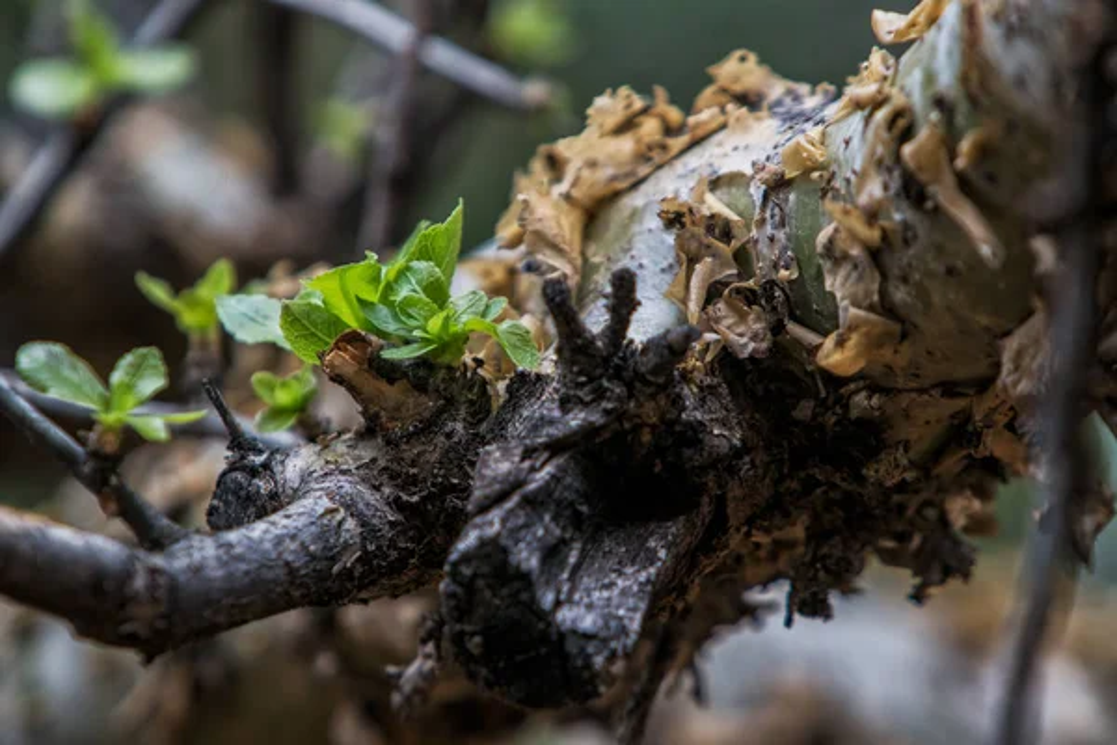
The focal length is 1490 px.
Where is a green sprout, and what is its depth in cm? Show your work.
Position in the image: (386, 306)
Edge pixels: (218, 310), (505, 302)
Size in the image = √((505 - 218)² + (310 - 302)²) = 287 px
Real size ≈ 4.0 cm
Depth = focal length × real size / size in the image = 1490 × 4.0 / 287 = 20.8 cm
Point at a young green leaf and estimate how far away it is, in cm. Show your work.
Position in the image: (192, 298)
Edge pixels: (151, 302), (231, 291)
Size in the image = √((231 - 151)² + (302 - 291)²) = 81 px
Real size ≈ 1.5 cm
Depth = focal length × real size / size in the image = 1490 × 1.5 / 81 = 27.6 cm
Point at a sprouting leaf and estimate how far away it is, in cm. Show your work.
Position in the image: (94, 392)
Edge pixels: (15, 356), (203, 416)
Size in the image = √((203 - 15)² + (416 - 356)²) = 197 px
Real size ≈ 2.8 cm
Depth = focal length × real size / size in the image = 1490 × 2.8 / 197 = 21.2 cm
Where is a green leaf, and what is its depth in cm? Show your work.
Position in the image: (60, 375)
Edge pixels: (19, 351), (107, 401)
Size in the image = √((107 - 19)² + (401 - 351)²) = 101 px
Real size ≈ 1.4 cm
Depth = focal length × real size / size in the image = 1490 × 1.4 / 101 = 20.7 cm
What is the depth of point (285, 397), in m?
0.23
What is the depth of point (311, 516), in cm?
19.3
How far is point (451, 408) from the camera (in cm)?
21.4
